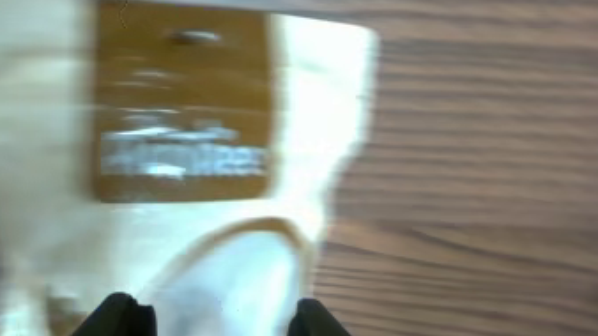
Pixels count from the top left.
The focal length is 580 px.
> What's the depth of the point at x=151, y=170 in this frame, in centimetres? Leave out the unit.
18.1
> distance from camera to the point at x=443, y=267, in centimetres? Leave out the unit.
28.3
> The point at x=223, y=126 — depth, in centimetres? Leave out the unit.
19.3
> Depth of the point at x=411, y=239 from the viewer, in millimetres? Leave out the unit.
272
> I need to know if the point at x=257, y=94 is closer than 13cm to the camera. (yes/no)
no
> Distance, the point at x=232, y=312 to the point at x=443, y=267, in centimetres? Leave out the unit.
10.9
